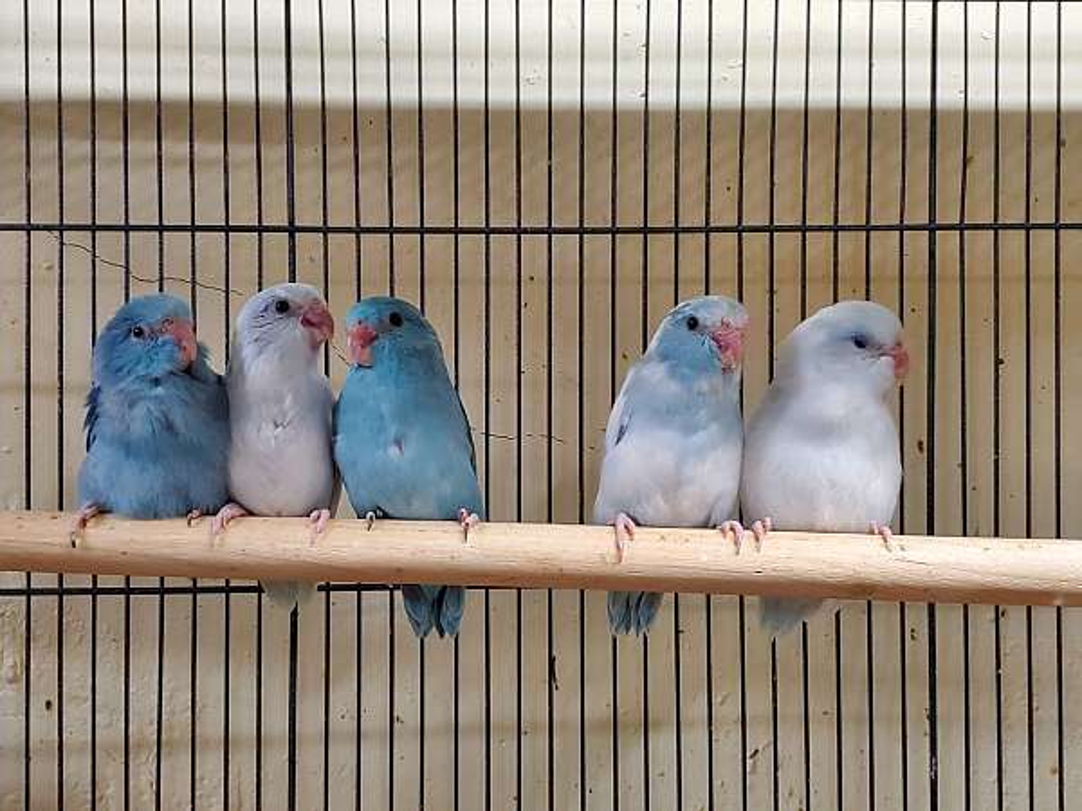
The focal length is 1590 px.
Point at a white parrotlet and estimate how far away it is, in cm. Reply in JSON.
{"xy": [673, 440], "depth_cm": 53.5}
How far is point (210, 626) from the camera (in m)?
0.691
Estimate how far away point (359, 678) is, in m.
0.673
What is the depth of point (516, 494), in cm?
68.5
